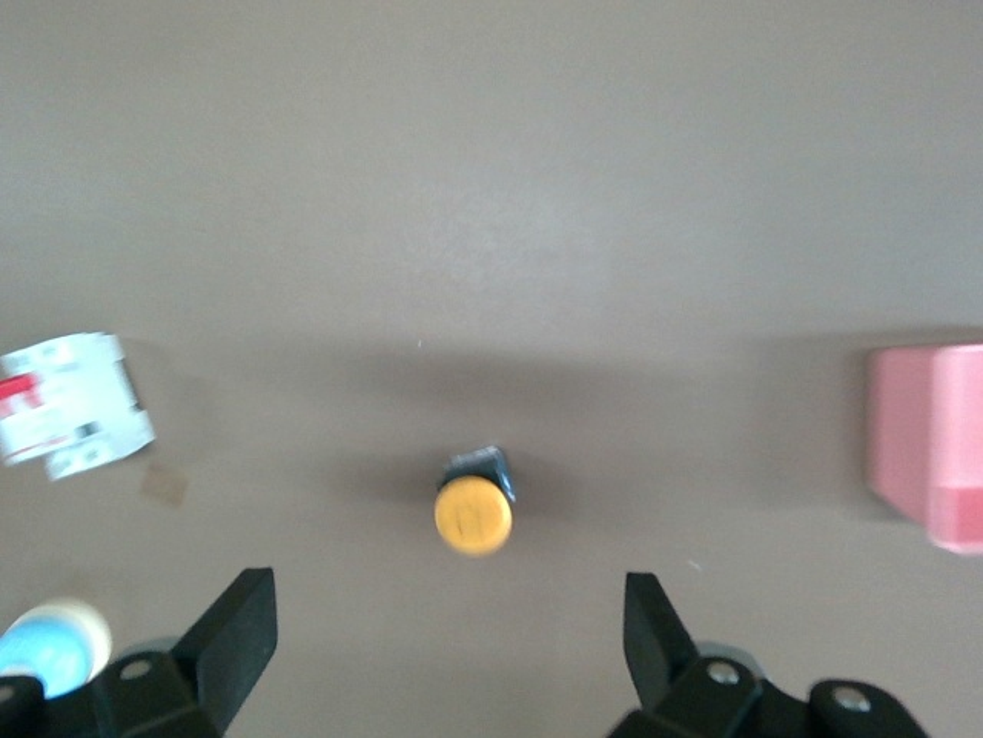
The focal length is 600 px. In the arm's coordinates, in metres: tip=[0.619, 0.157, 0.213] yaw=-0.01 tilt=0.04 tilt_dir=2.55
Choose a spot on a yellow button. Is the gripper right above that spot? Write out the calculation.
Yellow button: at (472, 514)
Going straight down, the gripper lands at: (487, 434)
Error right in the picture ≈ -0.006 m
Error up in the picture ≈ -0.027 m
Picture right, in the arm's axes = (cos(yaw), sin(yaw)) = (cos(-0.01), sin(-0.01)) = (1.000, -0.010)
Picture up, in the arm's axes = (-sin(yaw), cos(yaw)) = (0.010, 1.000)
Move = error right * picture right + error up * picture up = -0.006 * (1.000, -0.010) + (-0.027) * (0.010, 1.000) = (-0.006, -0.027) m
Target = tip + move = (0.619, 0.157) + (-0.006, -0.027) = (0.613, 0.130) m
Length of the move = sqrt((-0.006)^2 + (-0.027)^2) = 0.028 m
Lined up (within 0.02 m)? 0.028 >= 0.02, so no
